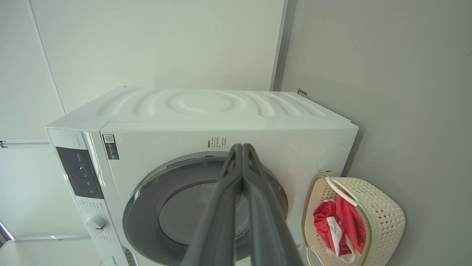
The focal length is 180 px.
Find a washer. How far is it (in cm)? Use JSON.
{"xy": [143, 142], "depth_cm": 35.2}
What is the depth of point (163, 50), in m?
0.753
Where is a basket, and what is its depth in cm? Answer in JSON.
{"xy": [379, 210], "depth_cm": 33.5}
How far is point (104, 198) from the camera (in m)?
0.400
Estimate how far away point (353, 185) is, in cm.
39.2
